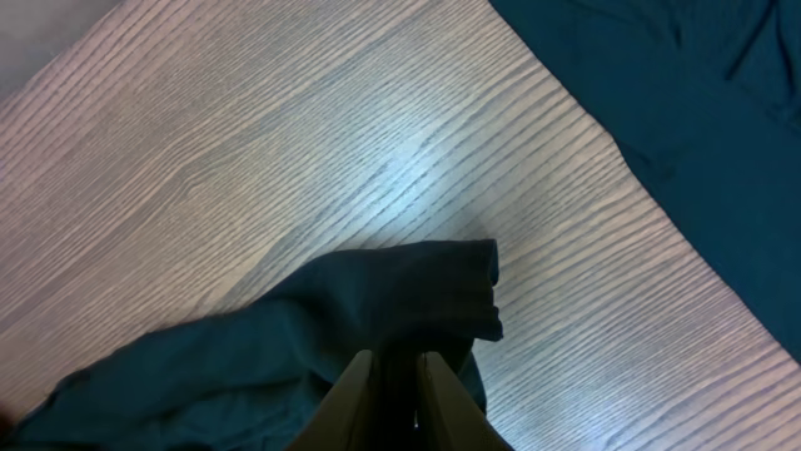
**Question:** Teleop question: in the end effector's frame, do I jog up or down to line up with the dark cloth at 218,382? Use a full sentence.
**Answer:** To aim directly at the dark cloth at 218,382, the end effector must shift, in its own frame, down.

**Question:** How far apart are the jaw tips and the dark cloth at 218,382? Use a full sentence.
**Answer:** The dark cloth at 218,382 is located 31.7cm from the end effector's fingertips.

